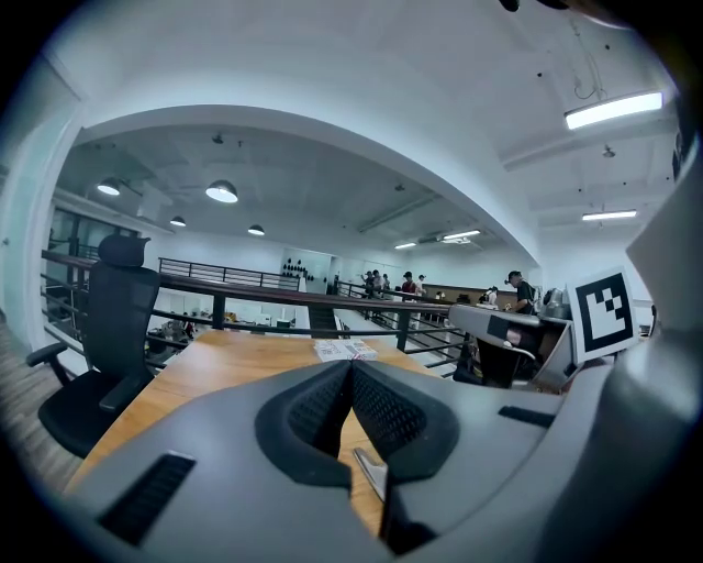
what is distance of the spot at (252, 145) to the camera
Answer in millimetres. Roughly 2745 mm
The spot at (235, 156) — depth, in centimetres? Roughly 300.9 cm
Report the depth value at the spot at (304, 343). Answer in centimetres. Roughly 79.1 cm
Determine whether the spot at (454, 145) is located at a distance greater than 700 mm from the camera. Yes
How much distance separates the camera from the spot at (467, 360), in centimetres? Roughly 127.1 cm
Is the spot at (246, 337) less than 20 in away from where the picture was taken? No
